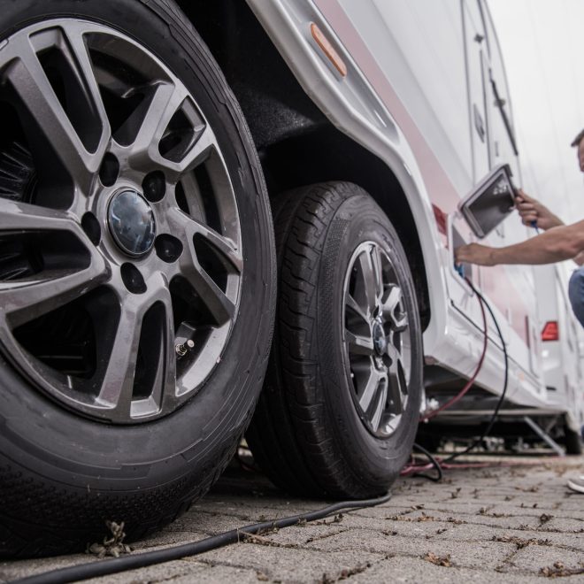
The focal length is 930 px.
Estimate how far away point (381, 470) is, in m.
1.27
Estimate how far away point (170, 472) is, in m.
0.93
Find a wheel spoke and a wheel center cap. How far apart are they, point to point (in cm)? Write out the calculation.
Wheel spoke: pixel (49, 112), depth ≈ 87.9 cm
Wheel center cap: pixel (132, 222), depth ≈ 93.6 cm
Difference across the image ≈ 12.0 cm
Depth difference = 93.6 - 87.9 = 5.7 cm
Distance = √(difference across the image² + depth difference²) = √(12.0² + 5.7²) = 13.3 cm
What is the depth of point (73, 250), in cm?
89.9
